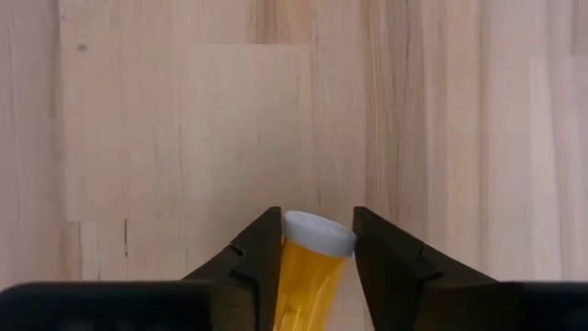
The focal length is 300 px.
<question>Width across the white cap at (313,231), please. (in meters) No need to be exact.</question>
<answer>around 0.01 m</answer>
<question>If I'm looking through this camera, how far away is the white cap at (313,231), in meters? No need to be exact.</question>
<answer>around 0.10 m</answer>
